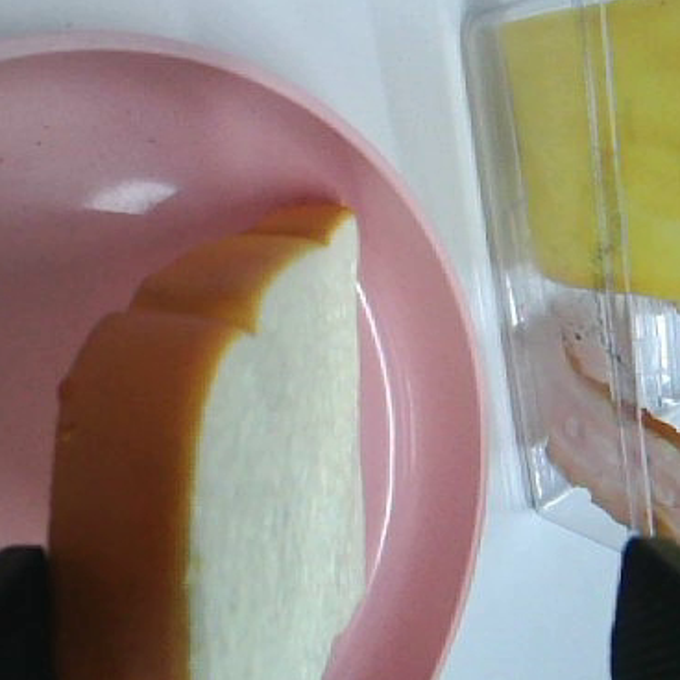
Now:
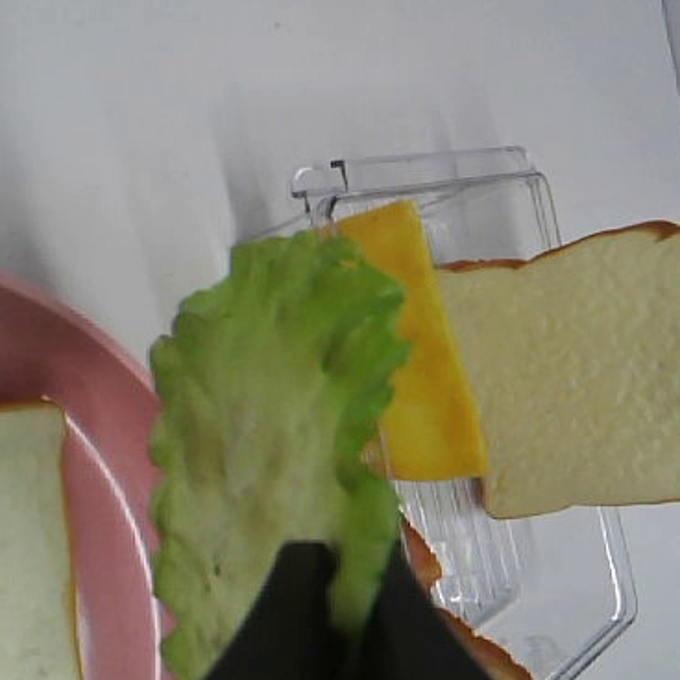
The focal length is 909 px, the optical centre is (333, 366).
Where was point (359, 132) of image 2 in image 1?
out of view
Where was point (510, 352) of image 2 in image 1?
out of view
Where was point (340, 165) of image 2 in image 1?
out of view
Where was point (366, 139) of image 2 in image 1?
out of view
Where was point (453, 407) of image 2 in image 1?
out of view
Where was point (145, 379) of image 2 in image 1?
[404, 190]
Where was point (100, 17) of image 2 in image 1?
out of view
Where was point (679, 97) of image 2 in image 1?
out of view
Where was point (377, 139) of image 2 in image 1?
out of view
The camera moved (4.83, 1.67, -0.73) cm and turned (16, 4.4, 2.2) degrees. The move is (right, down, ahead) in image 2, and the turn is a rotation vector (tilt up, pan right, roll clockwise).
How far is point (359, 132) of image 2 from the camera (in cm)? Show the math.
Match in image 1: out of view, so can't triangulate
Depth: about 36.3 cm
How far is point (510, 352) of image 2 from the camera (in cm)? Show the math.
Match in image 1: out of view, so can't triangulate
Depth: about 35.8 cm
